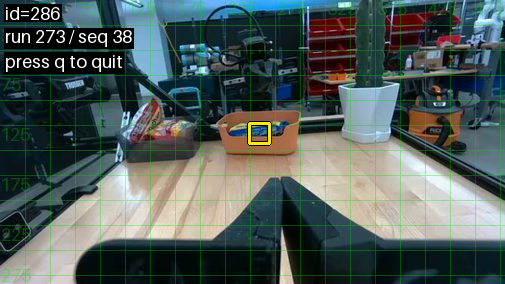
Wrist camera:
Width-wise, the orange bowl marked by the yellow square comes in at nineteen centimetres.
